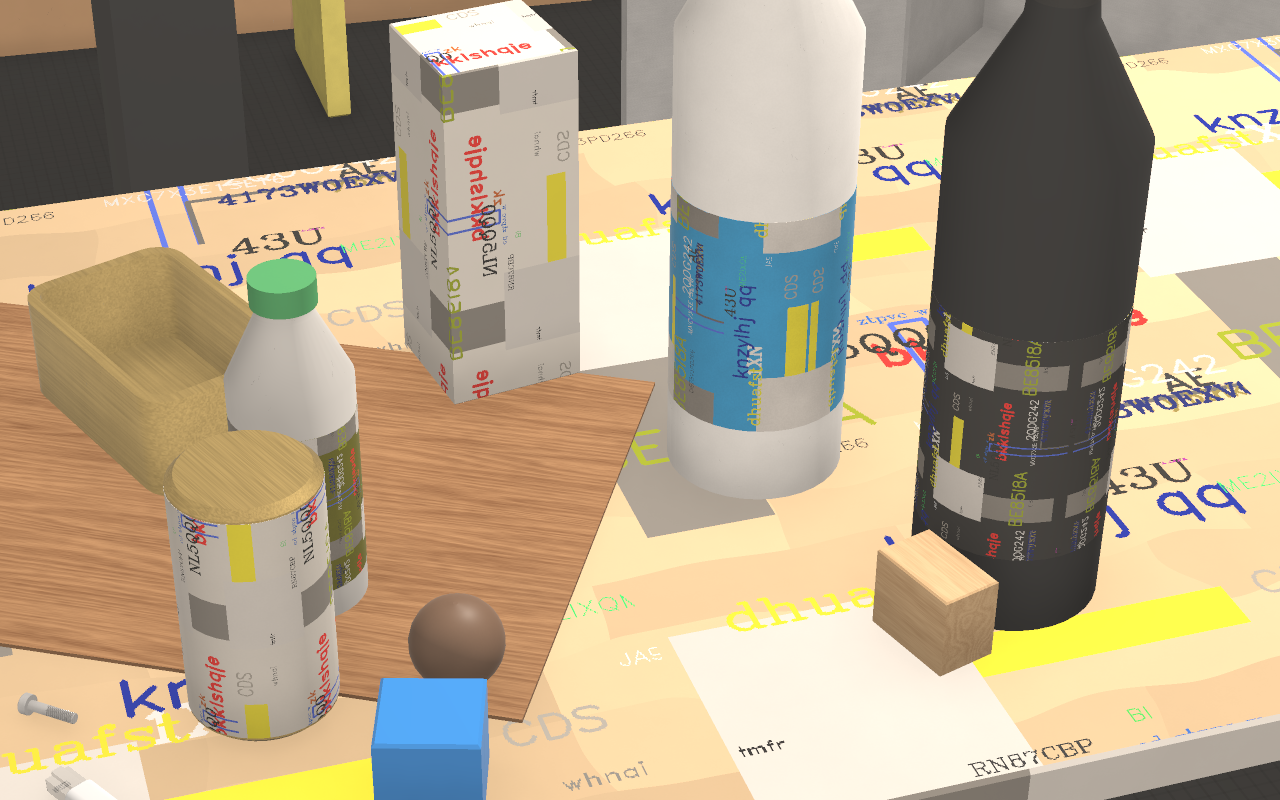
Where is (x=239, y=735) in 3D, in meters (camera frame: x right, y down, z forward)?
(-0.171, 0.143, 1.061)

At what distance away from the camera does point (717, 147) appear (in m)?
1.13

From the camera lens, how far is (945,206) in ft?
3.47

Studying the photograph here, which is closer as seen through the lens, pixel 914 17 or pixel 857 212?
pixel 857 212

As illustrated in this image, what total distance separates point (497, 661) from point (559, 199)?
10.91 inches

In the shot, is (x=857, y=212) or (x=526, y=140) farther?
(x=857, y=212)

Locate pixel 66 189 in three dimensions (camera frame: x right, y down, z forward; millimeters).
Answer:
(-797, -292, 3452)

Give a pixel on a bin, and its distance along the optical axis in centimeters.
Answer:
(151, 342), 133.5 centimeters

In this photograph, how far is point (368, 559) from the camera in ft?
3.86

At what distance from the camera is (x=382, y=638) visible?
1127mm

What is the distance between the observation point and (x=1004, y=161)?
1019mm

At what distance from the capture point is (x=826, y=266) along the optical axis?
45.91 inches

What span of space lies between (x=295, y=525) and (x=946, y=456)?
294 mm

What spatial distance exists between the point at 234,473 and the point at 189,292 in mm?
306

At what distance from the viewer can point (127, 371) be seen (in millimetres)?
1311

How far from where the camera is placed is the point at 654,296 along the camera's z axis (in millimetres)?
1391

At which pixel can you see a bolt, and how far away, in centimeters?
(35, 706), 107.8 centimeters

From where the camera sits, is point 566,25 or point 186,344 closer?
point 186,344

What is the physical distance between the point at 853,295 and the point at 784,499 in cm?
20.5
